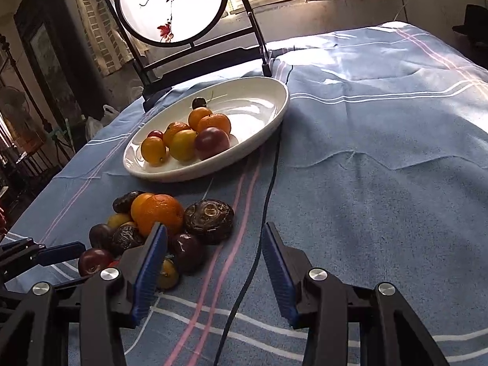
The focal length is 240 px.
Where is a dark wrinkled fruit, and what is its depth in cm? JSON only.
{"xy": [208, 219], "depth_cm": 19.4}
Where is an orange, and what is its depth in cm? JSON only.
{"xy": [162, 208], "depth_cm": 19.6}
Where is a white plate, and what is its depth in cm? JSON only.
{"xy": [254, 104], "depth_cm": 36.5}
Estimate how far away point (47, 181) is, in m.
2.60
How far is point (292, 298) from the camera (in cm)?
7.0
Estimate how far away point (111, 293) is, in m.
0.07
